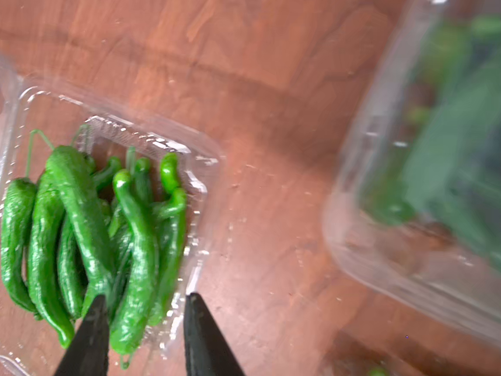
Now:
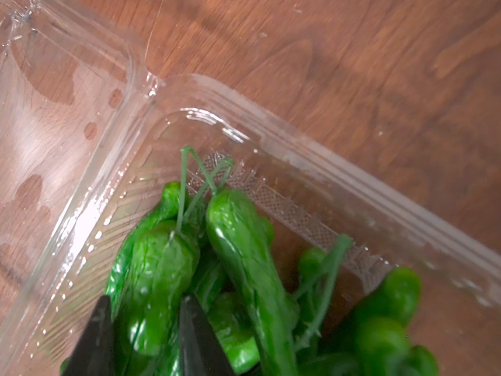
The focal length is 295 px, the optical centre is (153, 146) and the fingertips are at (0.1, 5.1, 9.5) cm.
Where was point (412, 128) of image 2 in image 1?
[185, 73]
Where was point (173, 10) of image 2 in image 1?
[54, 39]
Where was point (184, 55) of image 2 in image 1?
[65, 65]
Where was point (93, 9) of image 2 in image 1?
[10, 51]
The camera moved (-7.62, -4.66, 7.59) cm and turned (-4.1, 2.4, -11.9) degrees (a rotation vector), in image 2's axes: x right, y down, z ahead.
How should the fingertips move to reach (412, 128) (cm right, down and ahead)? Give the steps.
In image 1: (185, 73)
Lens distortion: small
With the camera's turn undone = (185, 73) rotated by (4.1, -2.4, 11.9) degrees = (190, 58)
Parallax in x = 190 − 412 = -222 px
Pixels from centre = 190 − 153 = 37 px
Depth = (focal length × move right − pixels from centre × move ahead) ÷ parallax = (295 × (-7.62) − 37 × 7.59) ÷ (-222) = (-2247.9 − 280.83) ÷ (-222) = -2528.73 ÷ (-222) = 11.4 cm
Right of the camera = (x − centre x) × depth ÷ focal length = (412 − 153) × 11.4 ÷ 295 = 10.0 cm
Down from the camera = (y − centre y) × depth ÷ focal length = (128 − 146) × 11.4 ÷ 295 = -0.7 cm
From the fingertips = (right, down, depth) − fingertips = (10.0, -0.7, 11.4) − (0.1, 5.1, 9.5) = (9.9, -5.8, 1.9) cm
Between the fingers? no
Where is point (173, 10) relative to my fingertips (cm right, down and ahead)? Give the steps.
In image 1: (54, 39)
Lens distortion: small
With the camera's turn undone = (54, 39) rotated by (4.1, -2.4, 11.9) degrees = (64, -8)
Parallax in x = 64 − 173 = -109 px
Pixels from centre = 64 − 153 = -89 px
Depth = (focal length × move right − pixels from centre × move ahead) ÷ parallax = (295 × (-7.62) − (-89) × 7.59) ÷ (-109) = (-2247.9 − (-675.51)) ÷ (-109) = -1572.39 ÷ (-109) = 14.4 cm
Right of the camera ≈ 1.0 cm
Down from the camera ≈ -6.2 cm
From the fingertips = (right, down, depth) − fingertips = (1.0, -6.2, 14.4) − (0.1, 5.1, 9.5) = (0.9, -11.3, 4.9) cm
Between the fingers? no
